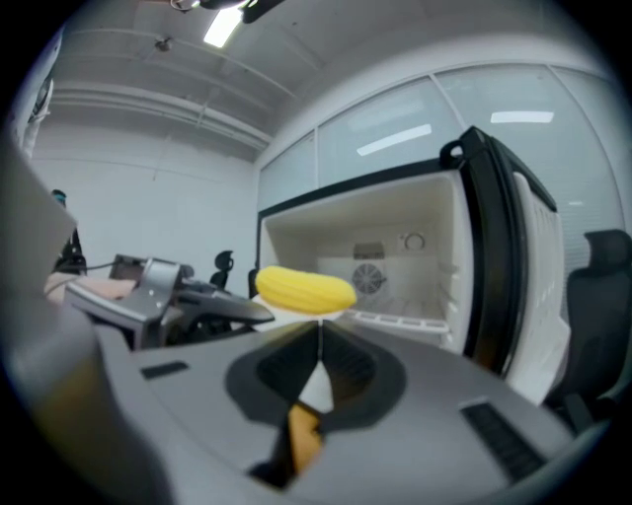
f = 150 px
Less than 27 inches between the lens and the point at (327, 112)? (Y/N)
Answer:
N
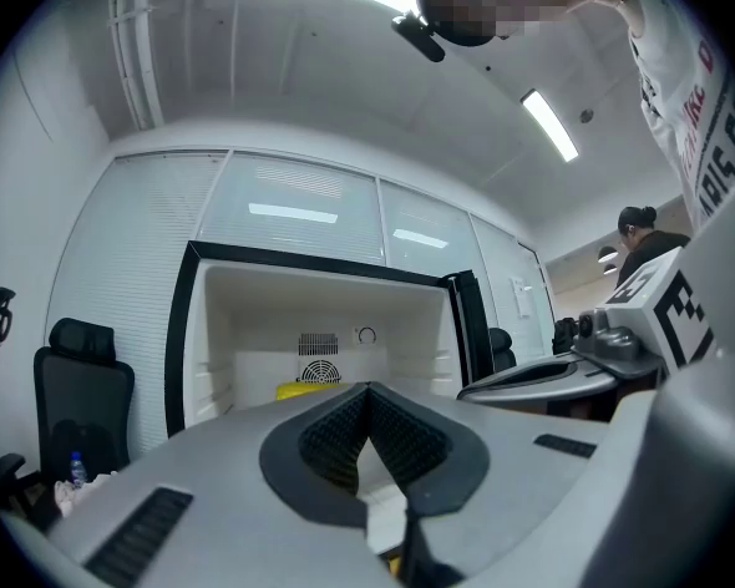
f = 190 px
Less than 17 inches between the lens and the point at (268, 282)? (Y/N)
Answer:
Y
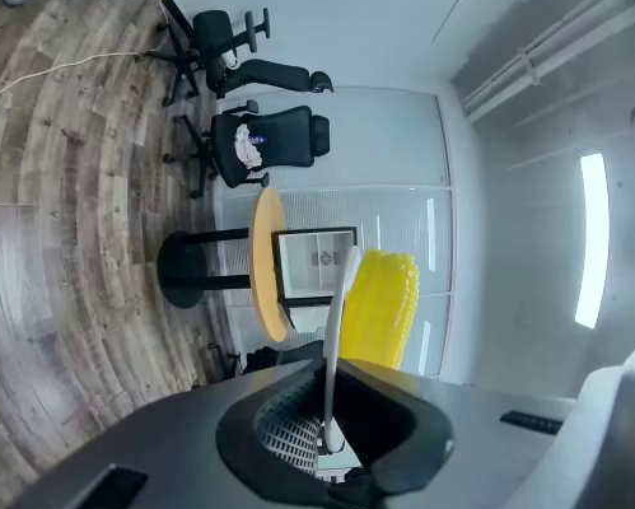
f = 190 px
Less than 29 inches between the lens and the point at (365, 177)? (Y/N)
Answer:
N
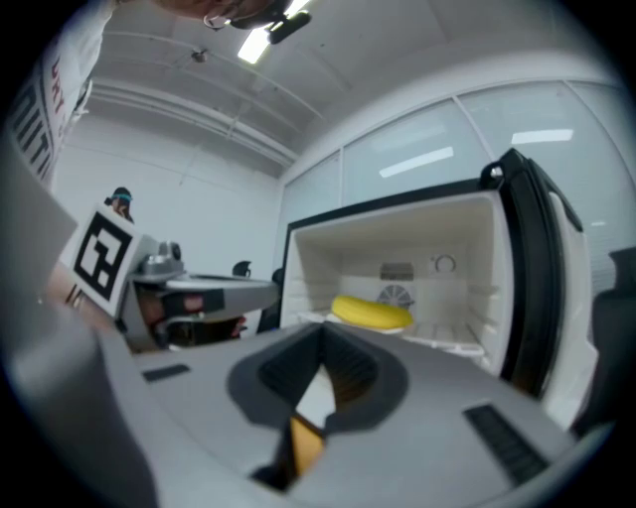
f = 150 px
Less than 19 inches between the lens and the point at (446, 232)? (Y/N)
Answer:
Y
